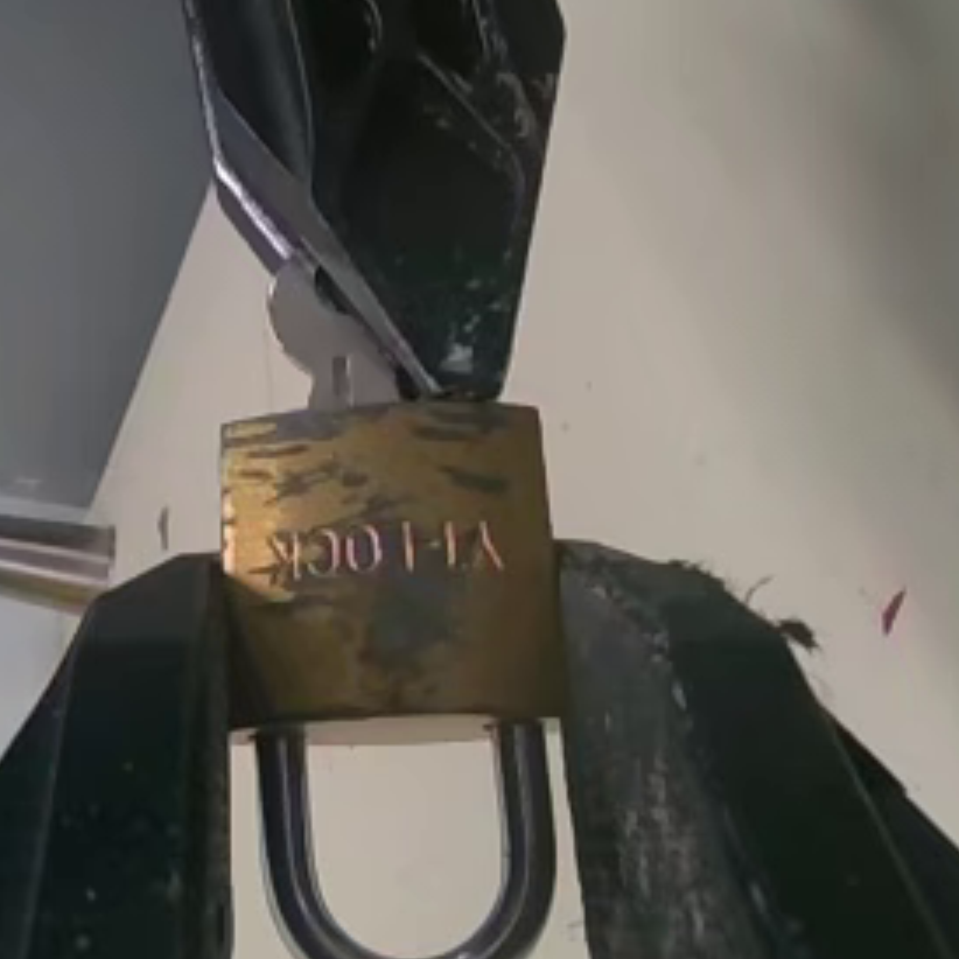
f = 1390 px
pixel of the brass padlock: (383, 551)
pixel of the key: (330, 351)
